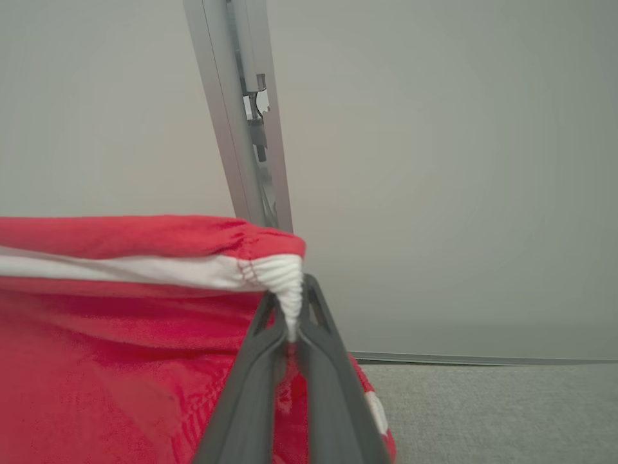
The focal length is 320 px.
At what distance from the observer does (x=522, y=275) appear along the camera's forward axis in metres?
0.399

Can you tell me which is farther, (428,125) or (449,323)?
(449,323)

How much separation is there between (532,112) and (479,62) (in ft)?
0.228

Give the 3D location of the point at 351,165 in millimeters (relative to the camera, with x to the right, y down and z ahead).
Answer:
(45, -71, 356)

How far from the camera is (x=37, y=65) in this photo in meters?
0.331

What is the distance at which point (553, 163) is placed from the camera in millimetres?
329

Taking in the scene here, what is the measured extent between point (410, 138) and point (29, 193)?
500 millimetres

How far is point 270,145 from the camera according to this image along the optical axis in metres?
0.357

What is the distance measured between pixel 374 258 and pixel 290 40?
0.258 m

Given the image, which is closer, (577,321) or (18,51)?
(18,51)

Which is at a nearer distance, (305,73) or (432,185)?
(305,73)

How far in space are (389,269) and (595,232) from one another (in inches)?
8.75

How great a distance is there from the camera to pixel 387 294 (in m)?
0.443

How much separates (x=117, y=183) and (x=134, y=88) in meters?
0.123

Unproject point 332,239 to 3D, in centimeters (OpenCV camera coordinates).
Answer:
(2.9, 1.0, 40.8)

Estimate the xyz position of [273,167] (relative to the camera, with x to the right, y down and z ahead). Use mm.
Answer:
(-42, -73, 369)

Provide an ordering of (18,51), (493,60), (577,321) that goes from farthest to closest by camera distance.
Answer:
(577,321) → (18,51) → (493,60)

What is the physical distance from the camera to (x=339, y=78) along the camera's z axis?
0.317m

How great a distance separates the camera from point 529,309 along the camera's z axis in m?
0.427

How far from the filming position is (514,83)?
0.301 metres

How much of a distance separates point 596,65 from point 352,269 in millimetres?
303

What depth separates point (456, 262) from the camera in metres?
0.401

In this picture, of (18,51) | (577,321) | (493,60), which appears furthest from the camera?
(577,321)
